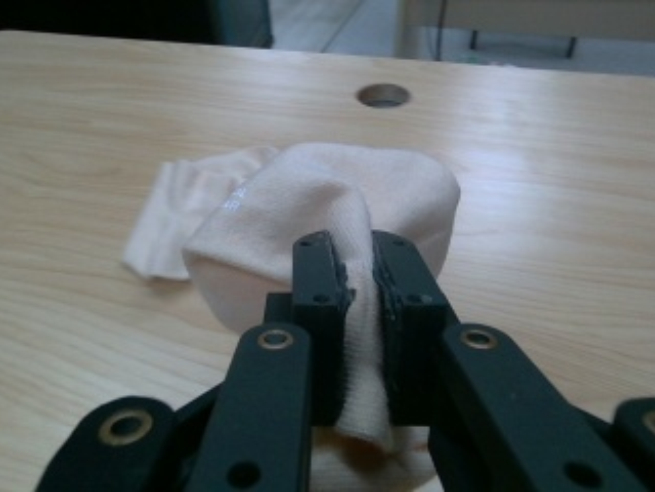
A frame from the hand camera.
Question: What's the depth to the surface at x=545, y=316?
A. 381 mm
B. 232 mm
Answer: B.

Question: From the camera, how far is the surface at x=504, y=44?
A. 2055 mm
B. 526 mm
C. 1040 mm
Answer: A.

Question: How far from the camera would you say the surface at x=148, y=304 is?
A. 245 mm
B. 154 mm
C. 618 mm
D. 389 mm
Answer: A.

